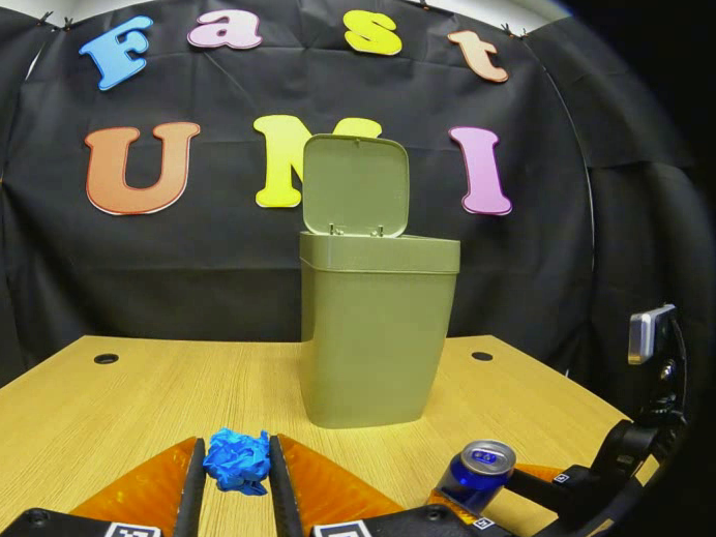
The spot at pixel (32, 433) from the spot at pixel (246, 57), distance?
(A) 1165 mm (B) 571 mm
A
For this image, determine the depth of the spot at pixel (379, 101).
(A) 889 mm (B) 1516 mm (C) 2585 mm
A
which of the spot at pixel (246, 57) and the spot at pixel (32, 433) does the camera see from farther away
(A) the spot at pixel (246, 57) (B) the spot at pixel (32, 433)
A
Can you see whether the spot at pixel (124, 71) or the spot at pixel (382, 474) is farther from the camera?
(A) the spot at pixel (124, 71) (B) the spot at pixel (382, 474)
A
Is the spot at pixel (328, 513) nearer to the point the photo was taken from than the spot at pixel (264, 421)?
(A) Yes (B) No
A
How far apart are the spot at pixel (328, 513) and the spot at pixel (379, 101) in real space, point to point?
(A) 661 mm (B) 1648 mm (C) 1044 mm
C
